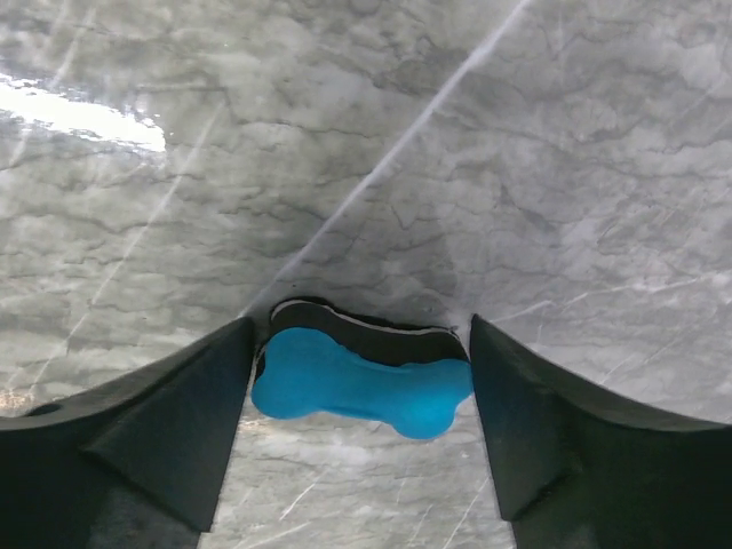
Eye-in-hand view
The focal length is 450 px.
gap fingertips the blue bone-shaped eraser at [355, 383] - 0.018 m
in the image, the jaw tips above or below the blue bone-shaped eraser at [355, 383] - above
